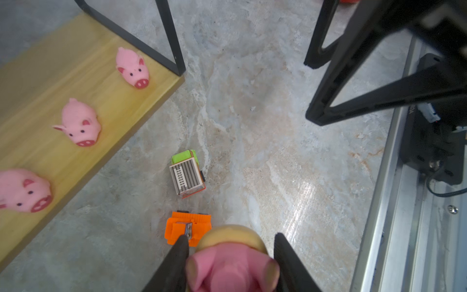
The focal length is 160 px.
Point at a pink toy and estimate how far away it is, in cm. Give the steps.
Location: (132, 67)
Endpoints: (122, 75), (143, 59)
Size in the image = √((143 - 122)² + (75 - 59)²) = 26 px
True size ≈ 3.1 cm
Distance = focal length · true size / size in the image = 160 · 3.1 / 26 = 19.1 cm
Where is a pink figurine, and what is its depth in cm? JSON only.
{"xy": [229, 267], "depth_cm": 6.8}
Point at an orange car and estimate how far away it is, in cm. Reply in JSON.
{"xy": [185, 223], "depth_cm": 15.6}
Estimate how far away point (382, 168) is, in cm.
21.4
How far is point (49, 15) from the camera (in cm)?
26.5
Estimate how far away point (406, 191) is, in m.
0.206
